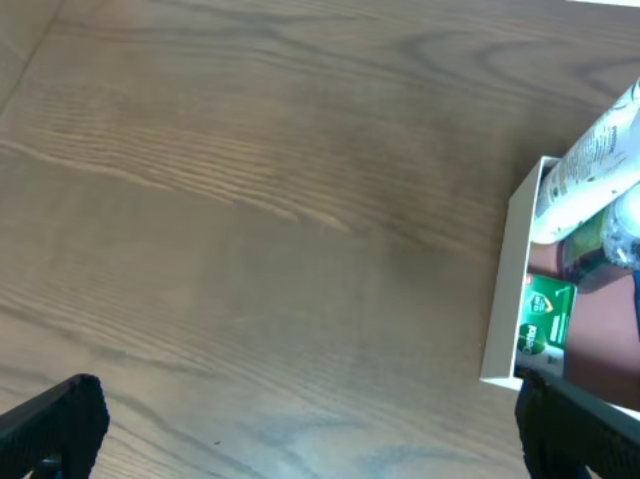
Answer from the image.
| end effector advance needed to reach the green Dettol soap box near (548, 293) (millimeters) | 258 |
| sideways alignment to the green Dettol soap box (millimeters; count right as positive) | 223 |
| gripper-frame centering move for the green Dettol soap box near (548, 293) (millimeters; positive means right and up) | [223, -141] |
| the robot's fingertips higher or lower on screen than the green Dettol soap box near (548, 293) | lower |
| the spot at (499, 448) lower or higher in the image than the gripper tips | lower |
